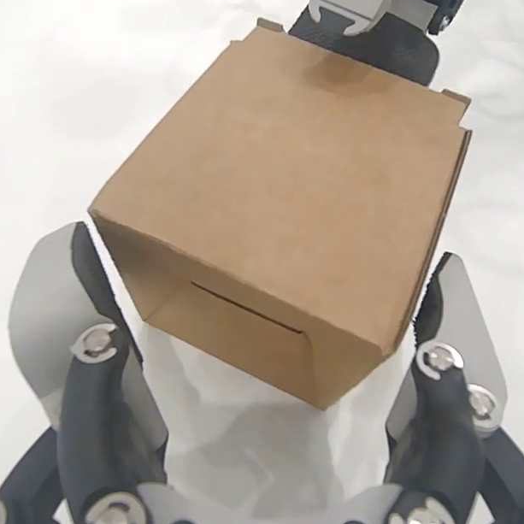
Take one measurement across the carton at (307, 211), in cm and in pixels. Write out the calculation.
True span ≈ 8.2 cm
Edge pixels: (150, 133), (426, 271)
Span in pixels = √((426 − 150)² + (271 − 133)²) = 309 px
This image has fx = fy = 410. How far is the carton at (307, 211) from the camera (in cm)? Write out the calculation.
Distance = focal length × true span / span in pixels = 410 × 8.2 / 309 = 10.9 cm
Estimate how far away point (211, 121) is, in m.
0.117
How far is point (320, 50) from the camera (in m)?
0.137
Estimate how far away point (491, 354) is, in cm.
9.2
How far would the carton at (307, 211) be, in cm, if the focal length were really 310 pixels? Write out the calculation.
Distance = focal length × true span / span in pixels = 310 × 8.2 / 309 = 8.2 cm
